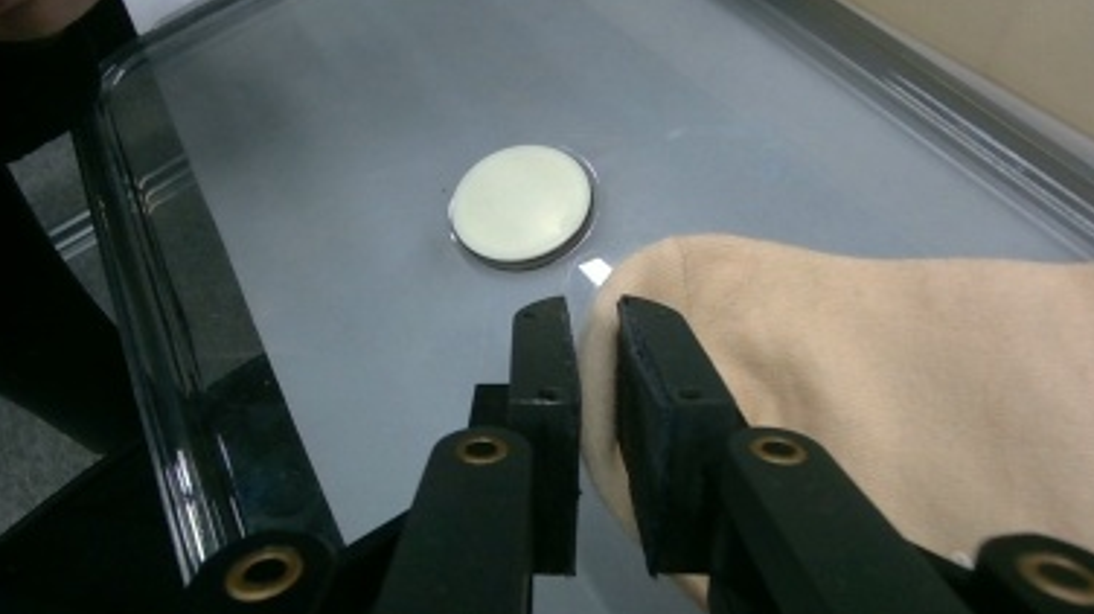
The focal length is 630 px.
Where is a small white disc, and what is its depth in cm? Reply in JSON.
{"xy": [522, 199], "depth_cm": 15.6}
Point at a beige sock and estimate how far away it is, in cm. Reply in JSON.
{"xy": [964, 371], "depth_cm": 9.5}
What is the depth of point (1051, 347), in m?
0.093
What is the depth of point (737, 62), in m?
0.172
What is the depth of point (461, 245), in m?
0.158
